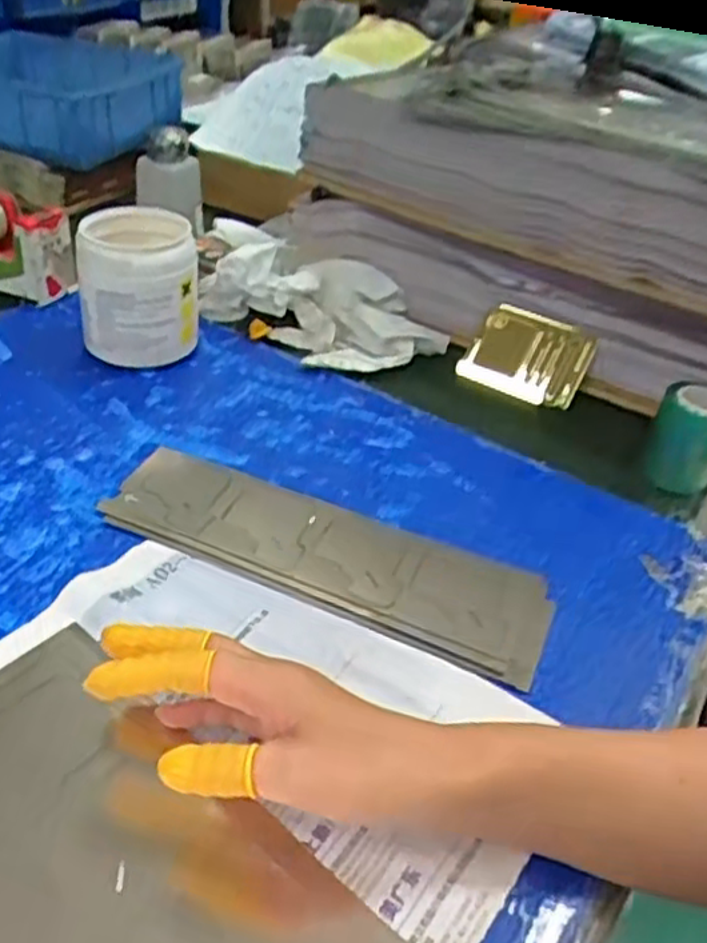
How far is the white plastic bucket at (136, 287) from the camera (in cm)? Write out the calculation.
Edges: (136, 205), (136, 369)
Real span ~ 13.5 cm
Span in pixels = 369 - 205 = 164 px
Focal length ~ 820 px
Depth = focal length * real span / span in pixels = 820 * 13.5 / 164 = 67.5 cm
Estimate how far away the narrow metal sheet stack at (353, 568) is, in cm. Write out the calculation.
Edges: (131, 472), (546, 643)
Real span ~ 28.4 cm
Span in pixels = sqrt((546 - 131)**2 + (643 - 472)**2) = 449 px
Depth = focal length * real span / span in pixels = 820 * 28.4 / 449 = 51.9 cm
